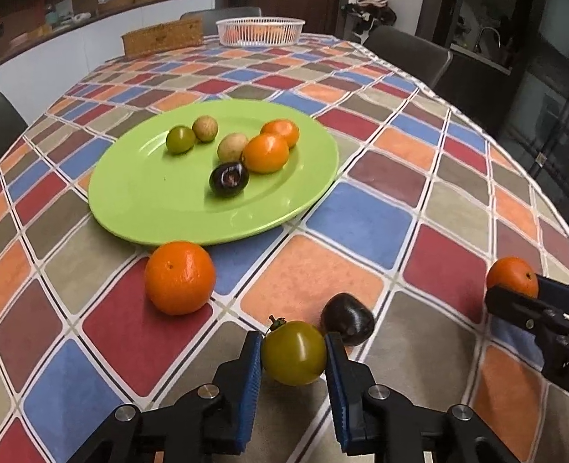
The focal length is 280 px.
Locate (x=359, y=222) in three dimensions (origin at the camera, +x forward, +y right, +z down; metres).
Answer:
(0.207, 0.056, -0.007)

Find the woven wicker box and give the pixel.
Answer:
(163, 39)

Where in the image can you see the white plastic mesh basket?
[261,32]

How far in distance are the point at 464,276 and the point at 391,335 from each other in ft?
0.281

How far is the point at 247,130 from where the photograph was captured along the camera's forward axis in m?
0.283

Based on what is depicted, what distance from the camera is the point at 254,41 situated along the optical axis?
67.7cm

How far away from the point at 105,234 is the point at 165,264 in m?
0.099

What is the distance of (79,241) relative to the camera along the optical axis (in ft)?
0.605

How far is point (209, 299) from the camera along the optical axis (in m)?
0.158

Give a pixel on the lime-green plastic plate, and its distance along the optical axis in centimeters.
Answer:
(137,200), 20.2 centimeters

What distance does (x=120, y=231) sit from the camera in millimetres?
165

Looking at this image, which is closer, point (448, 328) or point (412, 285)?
point (448, 328)

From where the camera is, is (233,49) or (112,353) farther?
(233,49)

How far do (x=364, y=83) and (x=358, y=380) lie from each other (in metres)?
0.523

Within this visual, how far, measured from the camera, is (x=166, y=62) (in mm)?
576

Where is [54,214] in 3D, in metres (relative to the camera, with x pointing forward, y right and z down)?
(0.206, -0.224, -0.026)

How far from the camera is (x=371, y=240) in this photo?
7.71 inches

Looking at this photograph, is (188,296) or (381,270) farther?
(381,270)

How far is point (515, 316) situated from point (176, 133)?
11.71 inches

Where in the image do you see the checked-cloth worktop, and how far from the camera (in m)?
(387, 164), 0.267 m

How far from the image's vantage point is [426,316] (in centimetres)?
15.6
